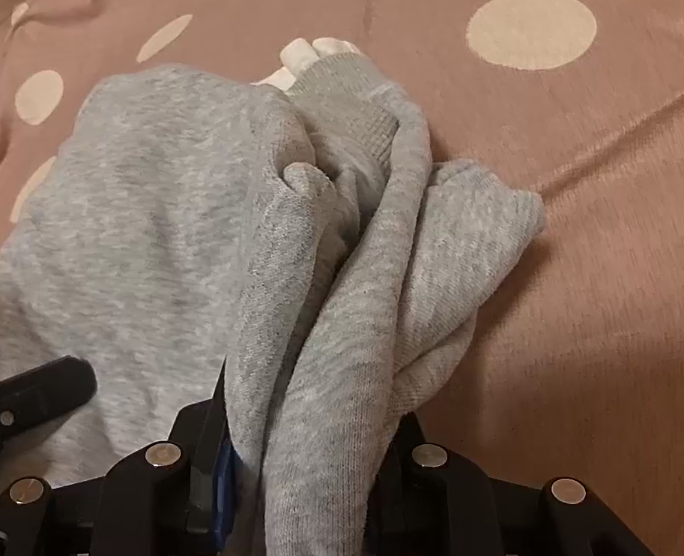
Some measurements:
Depth of the sweatshirt at (x=154, y=226) minus depth of the spot at pixel (x=189, y=437)?
A) 5.5 cm
B) 9.7 cm
C) 3.1 cm
D) 17.0 cm
Answer: A) 5.5 cm
Distance of the spot at pixel (x=184, y=309) from the lens?
A) 51.4 cm
B) 13.6 cm
C) 26.4 cm
Answer: B) 13.6 cm
I'm wondering how far the sweatshirt at (x=154, y=226) is from the spot at pixel (x=434, y=56).
A) 9.0 cm
B) 15.1 cm
C) 25.6 cm
Answer: B) 15.1 cm
